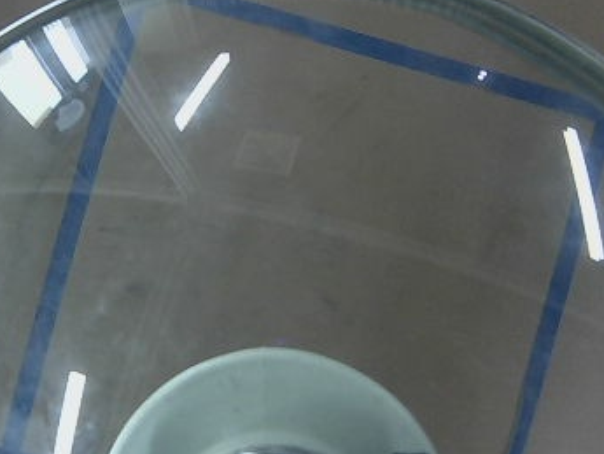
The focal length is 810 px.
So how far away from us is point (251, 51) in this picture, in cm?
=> 35.1
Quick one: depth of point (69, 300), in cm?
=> 35.3
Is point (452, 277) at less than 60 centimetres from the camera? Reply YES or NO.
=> YES.
